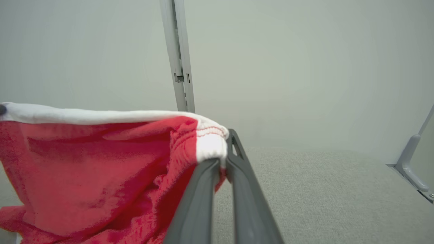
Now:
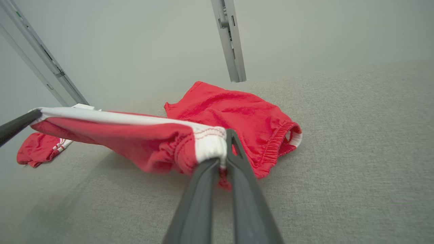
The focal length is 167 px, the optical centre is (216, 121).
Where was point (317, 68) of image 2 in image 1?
[262, 132]
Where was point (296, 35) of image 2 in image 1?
[245, 102]
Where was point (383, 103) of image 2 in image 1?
[302, 216]
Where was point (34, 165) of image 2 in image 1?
out of view
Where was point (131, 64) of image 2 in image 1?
[72, 96]
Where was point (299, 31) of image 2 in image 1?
[248, 98]
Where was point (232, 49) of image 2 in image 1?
[185, 102]
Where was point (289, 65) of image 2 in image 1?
[237, 126]
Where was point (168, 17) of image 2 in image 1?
[121, 59]
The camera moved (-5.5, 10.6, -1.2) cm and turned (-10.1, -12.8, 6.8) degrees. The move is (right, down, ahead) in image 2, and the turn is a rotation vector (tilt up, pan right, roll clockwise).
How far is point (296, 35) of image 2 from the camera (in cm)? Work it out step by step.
Match in image 1: (245, 102)
Lens distortion: small
Without the rotation = (245, 102) rotated by (10.1, 12.8, -6.8) degrees = (283, 63)
Disparity in y = 63 − 35 = 28 px
Pixels from centre = 63 − 121 = -58 px
Depth = (focal length × move down − pixels from centre × move ahead) ÷ disparity = (167 × 10.6 − (-58) × (-1.2)) ÷ 28 = (1770.2 − 69.6) ÷ 28 = 1700.6 ÷ 28 = 60.7 cm
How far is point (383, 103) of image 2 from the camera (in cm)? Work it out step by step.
Match in image 1: (302, 216)
Lens distortion: too large to triangulate
Estimated depth ≈ 24.1 cm
